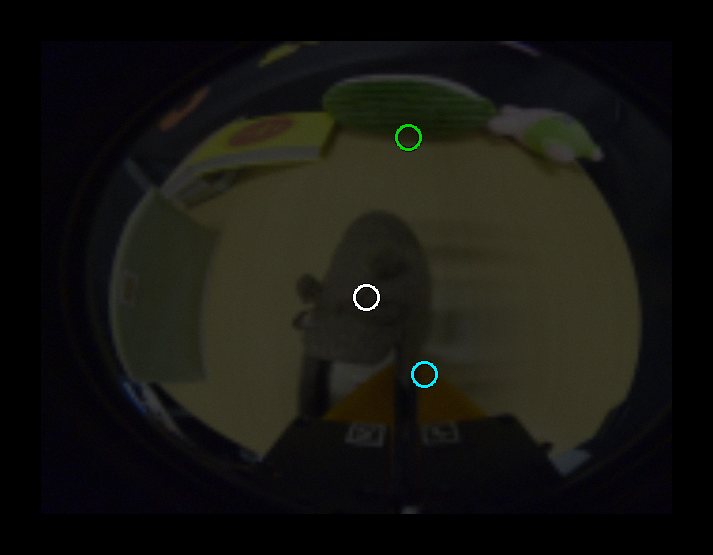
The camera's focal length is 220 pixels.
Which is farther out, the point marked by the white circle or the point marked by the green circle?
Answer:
The point marked by the green circle
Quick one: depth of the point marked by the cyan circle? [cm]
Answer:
12.1 cm
